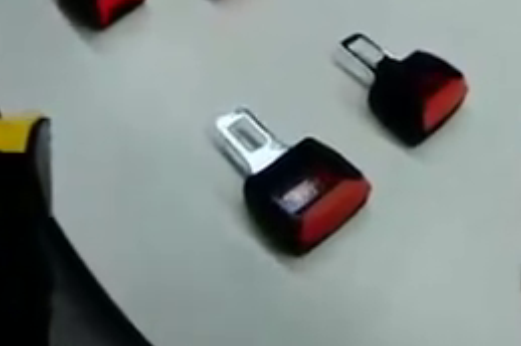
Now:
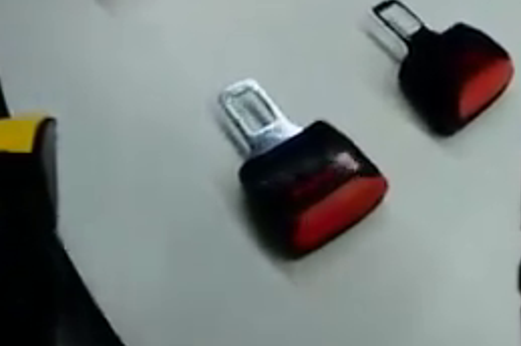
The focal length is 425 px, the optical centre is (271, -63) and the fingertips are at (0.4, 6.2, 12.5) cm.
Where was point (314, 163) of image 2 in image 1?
[308, 173]
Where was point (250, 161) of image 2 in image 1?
[251, 176]
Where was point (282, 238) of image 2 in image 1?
[286, 237]
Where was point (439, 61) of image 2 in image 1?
[402, 84]
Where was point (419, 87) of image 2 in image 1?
[386, 107]
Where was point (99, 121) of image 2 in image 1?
[105, 151]
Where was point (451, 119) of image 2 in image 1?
[417, 132]
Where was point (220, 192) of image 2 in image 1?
[224, 203]
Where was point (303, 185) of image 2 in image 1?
[301, 191]
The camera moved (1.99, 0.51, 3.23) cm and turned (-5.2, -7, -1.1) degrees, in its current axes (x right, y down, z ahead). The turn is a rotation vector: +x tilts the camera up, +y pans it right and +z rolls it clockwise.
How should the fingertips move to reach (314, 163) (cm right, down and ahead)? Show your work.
Same point in image 1: (308, 173)
Lens distortion: noticeable, but triangulation still works here
With the camera's turn undone = (308, 173) rotated by (5.2, 7, 1.1) degrees = (354, 129)
Parallax in x = 354 - 314 = 40 px
Pixels from centre = 354 - 271 = 83 px
Depth = (focal length * move right - pixels from centre * move ahead) / parallax = (425 * 1.99 - 83 * 3.23) / 40 = (845.75 - 268.09) / 40 = 577.66 / 40 = 14.4 cm
Right of the camera ~ 1.6 cm
Down from the camera ~ 8.6 cm
Offset = (right, down, depth) - fingertips = (1.6, 8.6, 14.4) - (0.4, 6.2, 12.5) = (1.2, 2.4, 1.9) cm
Between the fingers? no
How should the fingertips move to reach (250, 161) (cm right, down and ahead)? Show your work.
Same point in image 1: (251, 176)
Lens distortion: noticeable, but triangulation still works here
With the camera's turn undone = (251, 176) rotated by (5.2, 7, 1.1) degrees = (299, 128)
Parallax in x = 299 - 250 = 49 px
Pixels from centre = 299 - 271 = 28 px
Depth = (focal length * move right - pixels from centre * move ahead) / parallax = (425 * 1.99 - 28 * 3.23) / 49 = (845.75 - 90.44) / 49 = 755.31 / 49 = 15.4 cm
Right of the camera ~ -0.9 cm
Down from the camera ~ 9.0 cm
Offset = (right, down, depth) - fingertips = (-0.9, 9.0, 15.4) - (0.4, 6.2, 12.5) = (-1.3, 2.8, 2.9) cm
Between the fingers? no
